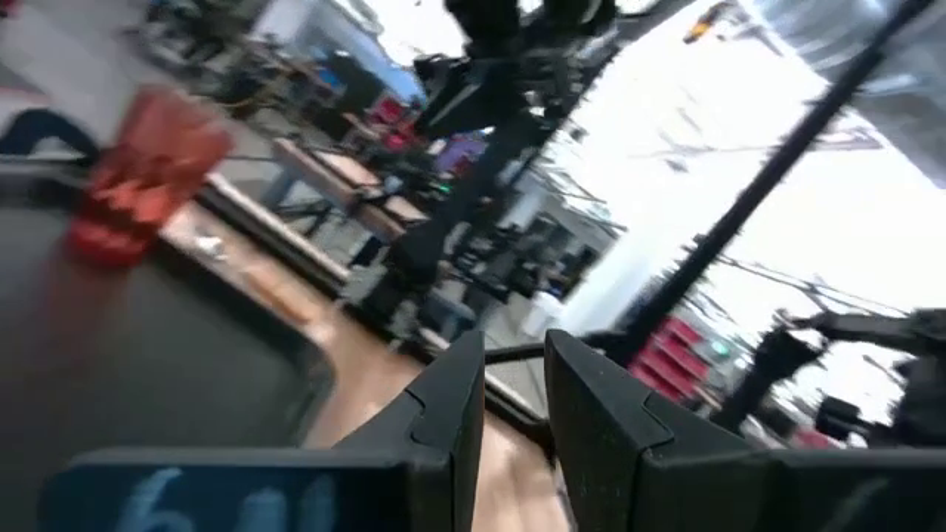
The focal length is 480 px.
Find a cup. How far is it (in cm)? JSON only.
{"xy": [172, 142], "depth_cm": 42.3}
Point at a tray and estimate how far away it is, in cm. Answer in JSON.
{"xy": [150, 361], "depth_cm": 38.1}
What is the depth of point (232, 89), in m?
4.807
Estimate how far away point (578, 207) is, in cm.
521.8
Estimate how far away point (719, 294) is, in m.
4.915
